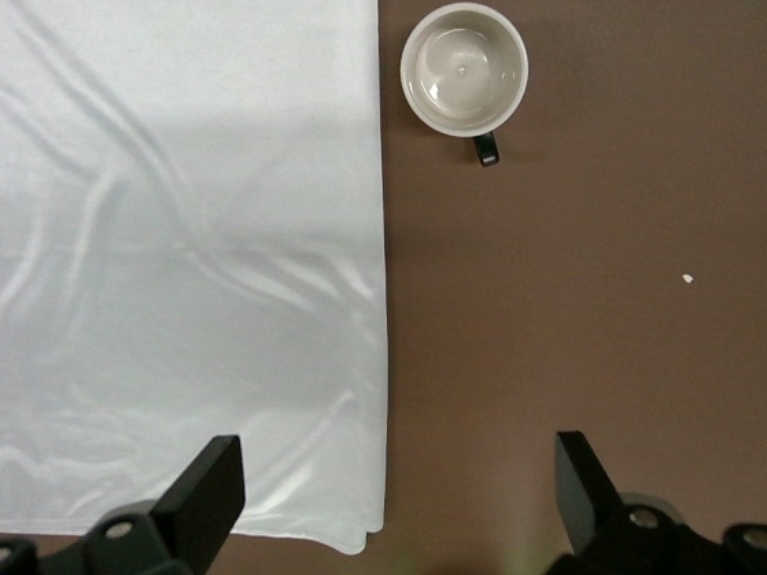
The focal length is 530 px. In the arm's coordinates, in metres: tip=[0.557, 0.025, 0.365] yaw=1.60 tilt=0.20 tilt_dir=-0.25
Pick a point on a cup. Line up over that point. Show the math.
Cup: pixel (464, 54)
Where the gripper would land: (440, 197)
Offset right in the image ≈ 0.023 m
Offset up in the image ≈ 0.128 m
Image right, in the arm's axes = (cos(yaw), sin(yaw)) = (cos(1.60), sin(1.60)) = (-0.029, 1.000)
Image up, in the arm's axes = (-sin(yaw), cos(yaw)) = (-1.000, -0.029)
Move = offset right × image right + offset up × image up = 0.023 × (-0.029, 1.000) + 0.128 × (-1.000, -0.029) = (-0.129, 0.019) m
Target = tip + move = (0.557, 0.025) + (-0.129, 0.019) = (0.428, 0.044) m
Length of the move = √((-0.129)² + 0.019²) = 0.130 m
Lined up already (within 0.02 m)? 0.130 ≥ 0.02, so no
